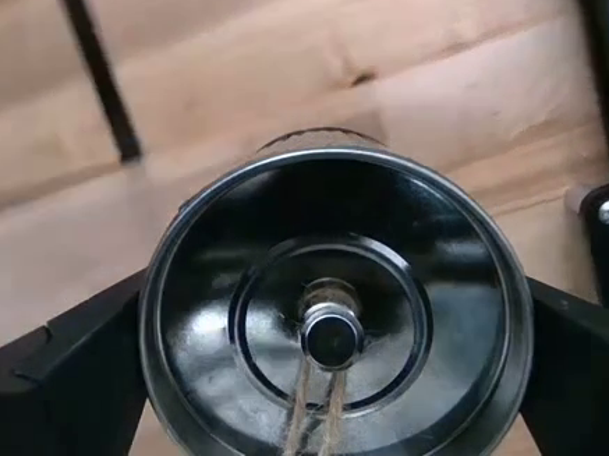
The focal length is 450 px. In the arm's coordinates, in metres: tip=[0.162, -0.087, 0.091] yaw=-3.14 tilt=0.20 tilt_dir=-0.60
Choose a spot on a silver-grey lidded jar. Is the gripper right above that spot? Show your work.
Silver-grey lidded jar: pixel (330, 301)
Where the gripper would land: (329, 283)
Error right in the image ≈ 0.002 m
Error up in the image ≈ 0.009 m (measured in the arm's xy plane; from this camera angle, the point appears below the landing spot)
Image right, in the arm's axes = (cos(yaw), sin(yaw)) = (cos(-3.14), sin(-3.14)) = (-1.000, -0.002)
Image up, in the arm's axes = (-sin(yaw), cos(yaw)) = (0.002, -1.000)
Move = error right * image right + error up * image up = 0.002 * (-1.000, -0.002) + 0.009 * (0.002, -1.000) = (-0.002, -0.009) m
Goal = tip + move = (0.162, -0.087) + (-0.002, -0.009) = (0.160, -0.096) m
Distance to move = sqrt((-0.002)^2 + (-0.009)^2) = 0.009 m
Lined up (within 0.02 m)? 0.009 < 0.02, so yes
